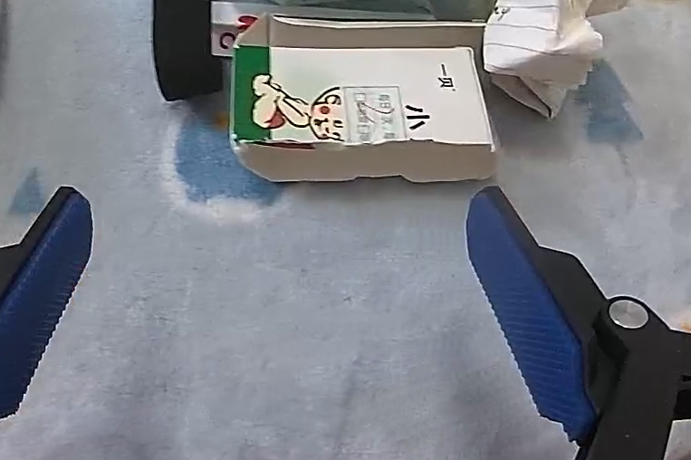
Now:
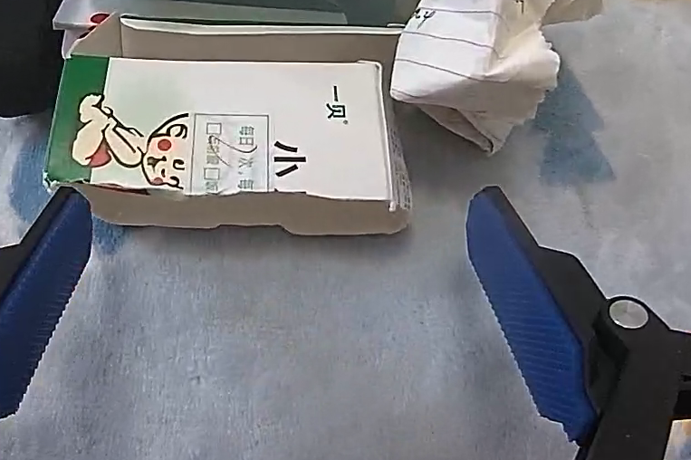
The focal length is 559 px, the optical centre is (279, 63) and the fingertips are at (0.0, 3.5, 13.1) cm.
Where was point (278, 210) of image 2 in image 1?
[407, 159]
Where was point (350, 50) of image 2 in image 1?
[448, 38]
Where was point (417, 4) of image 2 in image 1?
[493, 3]
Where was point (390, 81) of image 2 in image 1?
[482, 59]
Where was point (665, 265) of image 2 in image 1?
[689, 205]
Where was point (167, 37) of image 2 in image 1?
[314, 31]
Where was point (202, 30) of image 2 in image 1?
[338, 25]
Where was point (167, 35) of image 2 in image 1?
[314, 29]
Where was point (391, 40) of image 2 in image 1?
[478, 30]
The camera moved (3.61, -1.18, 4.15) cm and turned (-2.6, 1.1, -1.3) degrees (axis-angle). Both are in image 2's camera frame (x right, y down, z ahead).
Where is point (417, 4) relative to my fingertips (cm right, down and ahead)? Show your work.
Same point in image 1: (493, 3)
Lens distortion: too large to triangulate
Depth by eye ≈ 14.5 cm
Right of the camera = (x − centre x) × depth ÷ focal length = (417 − 279) × 14.5 ÷ 559 = 3.6 cm
Down from the camera = (y − centre y) × depth ÷ focal length = (4 − 63) × 14.5 ÷ 559 = -1.5 cm
From the fingertips = (right, down, depth) − fingertips = (3.6, -1.5, 14.5) − (0.0, 3.5, 13.1) = (3.6, -5.0, 1.4) cm
If I closed now, would that point be between the fingertips? no
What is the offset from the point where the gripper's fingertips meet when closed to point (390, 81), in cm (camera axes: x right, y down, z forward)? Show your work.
Same point in image 1: (482, 59)
Lens distortion: too large to triangulate
Depth by eye ≈ 13.8 cm
Right of the camera = (x − centre x) × depth ÷ focal length = (390 − 279) × 13.8 ÷ 559 = 2.7 cm
Down from the camera = (y − centre y) × depth ÷ focal length = (81 − 63) × 13.8 ÷ 559 = 0.4 cm
From the fingertips = (right, down, depth) − fingertips = (2.7, 0.4, 13.8) − (0.0, 3.5, 13.1) = (2.7, -3.1, 0.7) cm
If I closed now, would that point be between the fingertips? no
